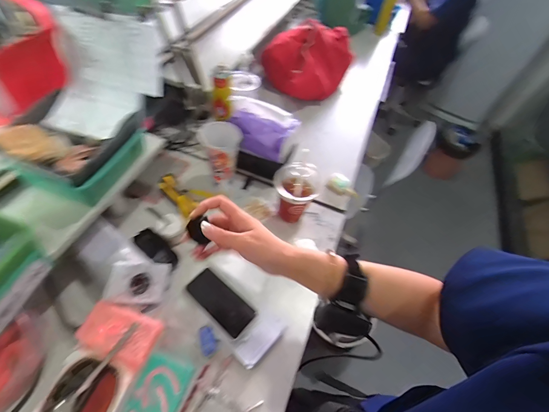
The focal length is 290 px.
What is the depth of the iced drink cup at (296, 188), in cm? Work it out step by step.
Edges: (294, 161), (294, 223)
True size parallel to the image plane: about 14.0 cm
Apparent size = 223 - 161 = 62 px
Depth = focal length * true size / apparent size = 290 * 14.0 / 62 = 65.5 cm
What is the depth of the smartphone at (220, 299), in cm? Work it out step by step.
Edges: (195, 276), (246, 327)
True size parallel to the image plane: about 14.0 cm
Apparent size = sqrt((246 - 195)^2 + (327 - 276)^2) = 72 px
Depth = focal length * true size / apparent size = 290 * 14.0 / 72 = 56.4 cm
